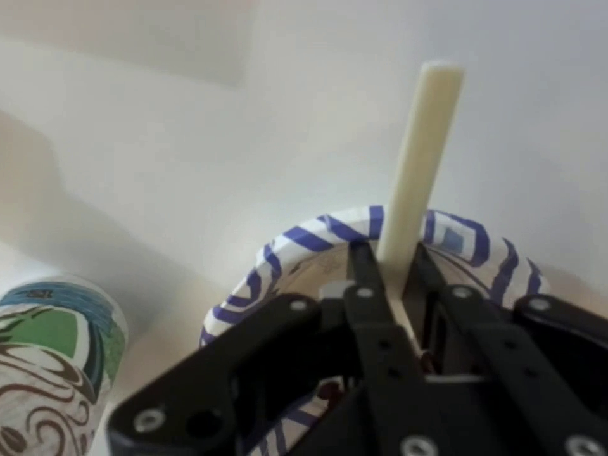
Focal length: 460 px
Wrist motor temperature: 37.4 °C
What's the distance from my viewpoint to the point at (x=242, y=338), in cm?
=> 10.6 cm
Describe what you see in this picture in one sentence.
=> A black gripper holds a pale, flat stick over a blue-and-white patterned bowl on a white surface, with a colourful swirl-patterned object off to one side.
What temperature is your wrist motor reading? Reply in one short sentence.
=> My wrist motor is reading 37.4 °C.
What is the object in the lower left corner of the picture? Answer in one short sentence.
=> It is a rounded, cup-like object decorated with green, blue and brown swirling patterns.
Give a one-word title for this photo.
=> Gripping
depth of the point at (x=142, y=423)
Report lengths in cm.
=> 8.1 cm
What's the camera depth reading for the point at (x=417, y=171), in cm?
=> 14.0 cm
